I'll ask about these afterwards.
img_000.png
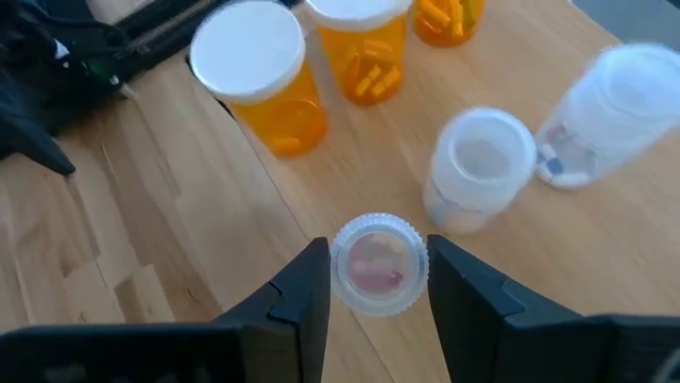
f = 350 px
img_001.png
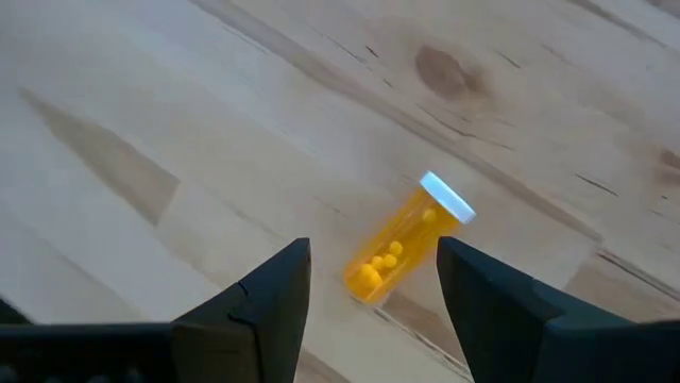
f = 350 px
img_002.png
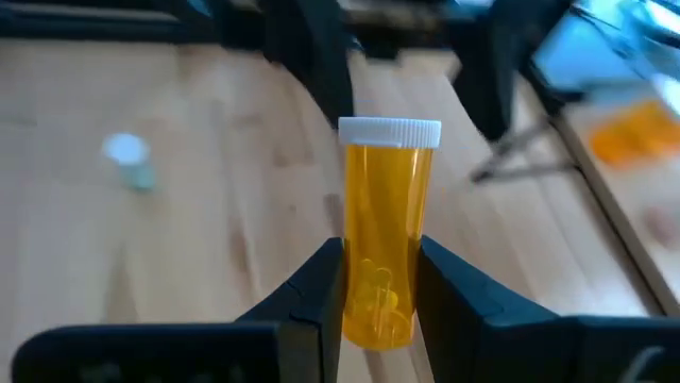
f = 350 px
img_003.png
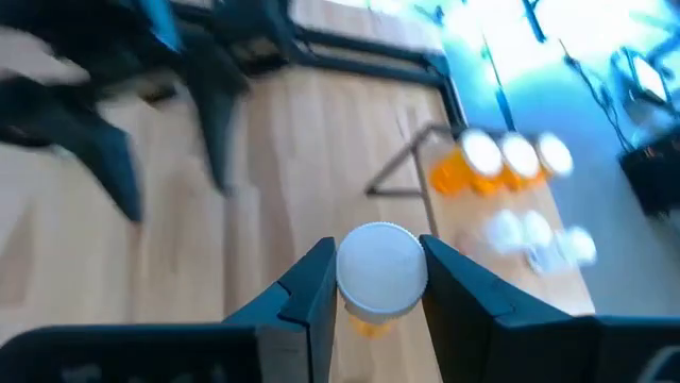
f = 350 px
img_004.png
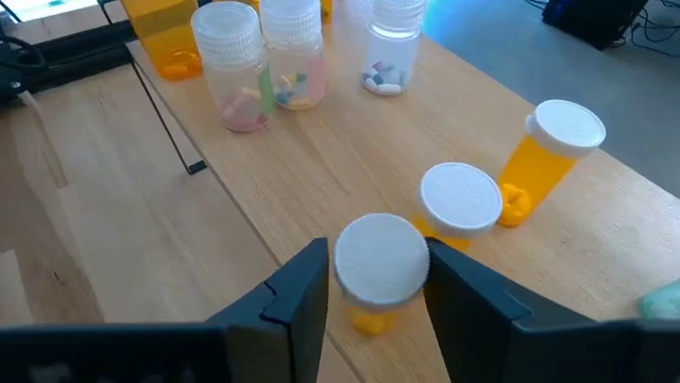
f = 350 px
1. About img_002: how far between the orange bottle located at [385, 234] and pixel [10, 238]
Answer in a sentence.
Going straight from the orange bottle located at [385, 234] to pixel [10, 238] covers 0.341 meters.
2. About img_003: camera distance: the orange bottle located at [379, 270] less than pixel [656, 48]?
Yes.
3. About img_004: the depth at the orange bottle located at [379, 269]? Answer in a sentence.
Seen from the camera, the orange bottle located at [379, 269] lies at a depth of 0.092 meters.
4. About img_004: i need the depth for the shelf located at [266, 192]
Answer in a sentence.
Measured from the camera, the shelf located at [266, 192] is 0.178 meters away.
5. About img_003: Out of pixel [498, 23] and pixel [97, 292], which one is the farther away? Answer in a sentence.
Of pixel [498, 23] and pixel [97, 292], the more distant from the viewpoint is pixel [498, 23].
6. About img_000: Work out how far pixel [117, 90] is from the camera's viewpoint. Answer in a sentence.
The distance between the camera and pixel [117, 90] comes out to 0.393 meters.
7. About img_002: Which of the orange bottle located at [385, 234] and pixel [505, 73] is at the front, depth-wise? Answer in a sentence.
Looking at the orange bottle located at [385, 234] and pixel [505, 73], the camera sits closer to the orange bottle located at [385, 234].
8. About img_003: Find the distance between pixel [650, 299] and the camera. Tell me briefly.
In camera coordinates, pixel [650, 299] has a depth of 1.983 meters.
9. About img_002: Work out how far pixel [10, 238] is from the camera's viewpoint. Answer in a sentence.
From where the picture was taken, pixel [10, 238] is about 0.277 meters away.
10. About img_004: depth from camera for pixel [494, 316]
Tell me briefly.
The range from the camera to pixel [494, 316] is 0.063 meters.
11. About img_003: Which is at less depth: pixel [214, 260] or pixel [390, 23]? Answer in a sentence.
Between pixel [390, 23] and pixel [214, 260], the nearer to the camera turns out to be pixel [214, 260].
